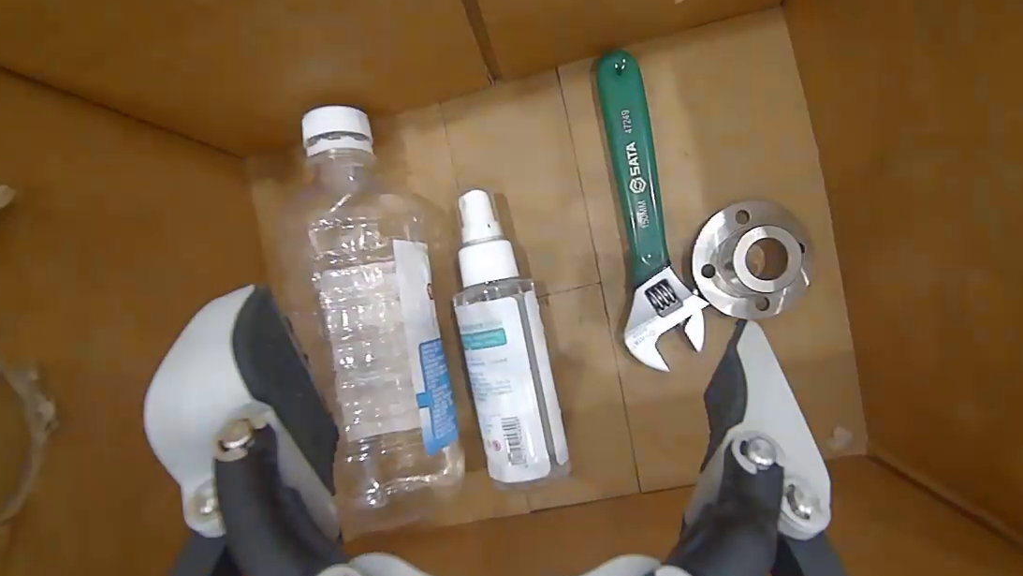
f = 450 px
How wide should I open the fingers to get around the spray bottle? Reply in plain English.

37 millimetres wide.

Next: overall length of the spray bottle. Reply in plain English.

Estimated 135 millimetres.

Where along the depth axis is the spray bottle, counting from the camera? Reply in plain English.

It's 196 millimetres away.

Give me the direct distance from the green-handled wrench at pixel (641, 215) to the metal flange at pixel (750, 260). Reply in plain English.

It comes to 59 millimetres.

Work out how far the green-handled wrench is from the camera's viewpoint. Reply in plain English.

About 214 millimetres.

